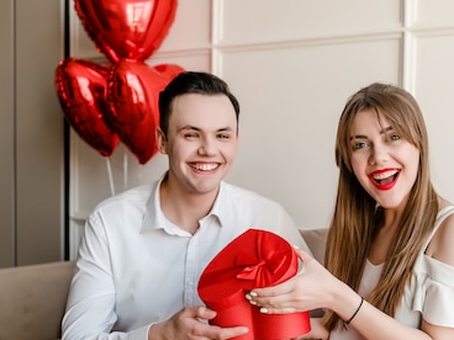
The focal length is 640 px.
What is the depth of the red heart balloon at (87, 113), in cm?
235.5
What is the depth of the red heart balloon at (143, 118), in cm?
221.7
